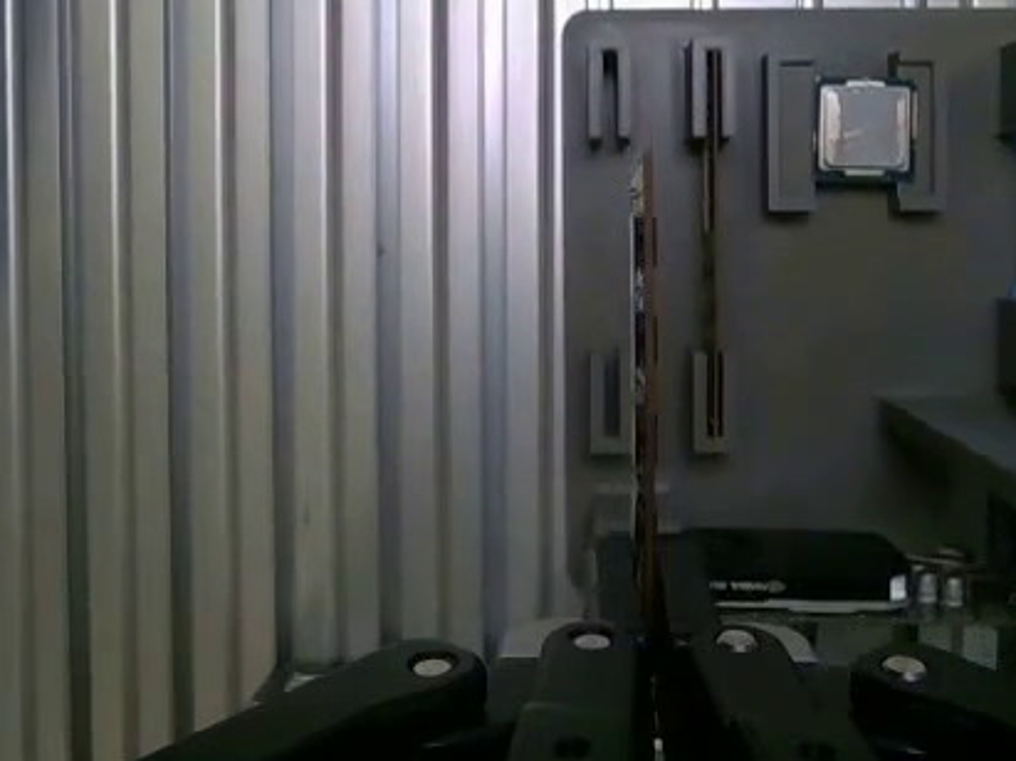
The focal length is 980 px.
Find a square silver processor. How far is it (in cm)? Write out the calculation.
Location: (863, 114)
Opposite edges: (863, 80), (863, 176)
Size in pixels = 176 - 80 = 96 px
Real size ≈ 3.4 cm
Distance from the camera = focal length * real size / size in pixels = 980 * 3.4 / 96 = 34.7 cm
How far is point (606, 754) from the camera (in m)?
0.091
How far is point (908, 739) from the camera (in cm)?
10.8
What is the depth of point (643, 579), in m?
0.148
